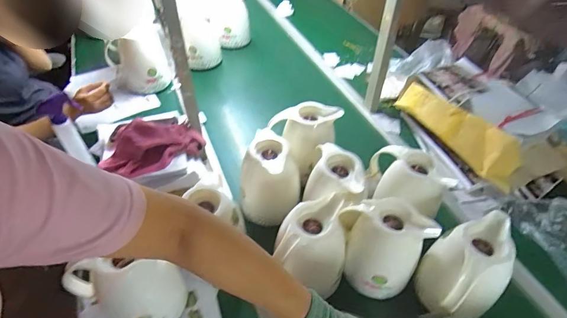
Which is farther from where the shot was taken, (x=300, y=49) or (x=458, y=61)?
(x=300, y=49)

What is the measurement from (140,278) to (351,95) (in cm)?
92.3

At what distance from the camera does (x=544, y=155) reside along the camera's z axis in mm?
906

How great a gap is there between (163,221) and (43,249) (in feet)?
0.377

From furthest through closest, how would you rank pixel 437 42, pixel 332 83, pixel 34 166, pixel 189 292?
1. pixel 332 83
2. pixel 437 42
3. pixel 189 292
4. pixel 34 166

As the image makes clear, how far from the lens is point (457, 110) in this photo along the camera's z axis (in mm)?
936

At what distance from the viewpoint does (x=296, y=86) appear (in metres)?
1.366

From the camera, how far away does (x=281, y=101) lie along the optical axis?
135.6 centimetres

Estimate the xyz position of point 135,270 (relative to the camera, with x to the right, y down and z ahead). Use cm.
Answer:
(-25.0, 18.8, 59.5)

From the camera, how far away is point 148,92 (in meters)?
1.225

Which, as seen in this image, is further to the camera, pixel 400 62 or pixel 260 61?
pixel 260 61

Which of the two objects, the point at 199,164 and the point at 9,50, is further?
the point at 9,50

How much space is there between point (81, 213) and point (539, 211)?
99.4 cm

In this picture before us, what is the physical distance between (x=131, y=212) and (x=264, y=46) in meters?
1.339

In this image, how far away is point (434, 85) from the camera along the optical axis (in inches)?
39.48

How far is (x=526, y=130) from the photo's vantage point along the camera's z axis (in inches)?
34.37

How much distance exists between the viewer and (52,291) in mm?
618

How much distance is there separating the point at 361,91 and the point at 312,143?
513mm

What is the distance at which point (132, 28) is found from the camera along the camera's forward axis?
55.61 inches

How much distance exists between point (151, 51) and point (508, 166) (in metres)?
1.311

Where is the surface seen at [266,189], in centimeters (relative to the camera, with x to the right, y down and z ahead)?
(-3.7, 6.7, 77.4)

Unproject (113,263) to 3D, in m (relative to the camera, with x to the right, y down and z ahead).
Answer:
(-0.281, 0.173, 0.583)

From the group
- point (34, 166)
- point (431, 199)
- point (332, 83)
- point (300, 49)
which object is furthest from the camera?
point (300, 49)
